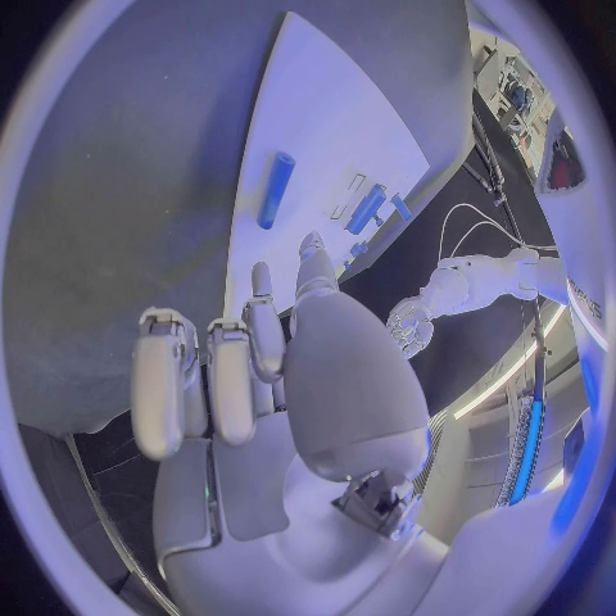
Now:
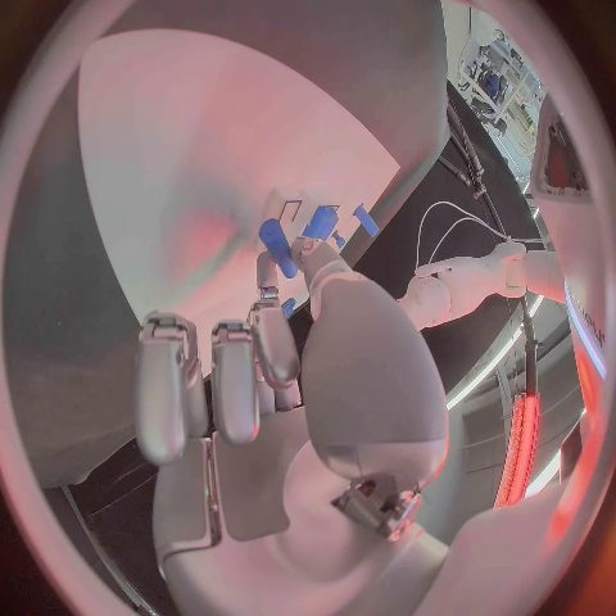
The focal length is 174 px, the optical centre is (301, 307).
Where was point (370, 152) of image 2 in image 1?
[410, 149]
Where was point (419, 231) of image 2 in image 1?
[442, 228]
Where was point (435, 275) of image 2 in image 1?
[456, 268]
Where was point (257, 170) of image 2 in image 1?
[345, 146]
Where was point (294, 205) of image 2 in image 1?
[360, 179]
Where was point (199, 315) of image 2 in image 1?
[271, 255]
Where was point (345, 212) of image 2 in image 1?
[388, 196]
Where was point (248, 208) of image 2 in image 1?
[332, 172]
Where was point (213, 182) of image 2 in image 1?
[322, 146]
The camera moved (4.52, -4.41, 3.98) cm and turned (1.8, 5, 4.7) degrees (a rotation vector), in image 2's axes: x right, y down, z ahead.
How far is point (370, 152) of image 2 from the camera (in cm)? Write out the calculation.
In image 1: (410, 149)
Lens distortion: too large to triangulate
Estimated depth ≈ 15.6 cm
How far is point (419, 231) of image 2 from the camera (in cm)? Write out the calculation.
In image 1: (442, 228)
Lens distortion: too large to triangulate
Estimated depth ≈ 58.7 cm
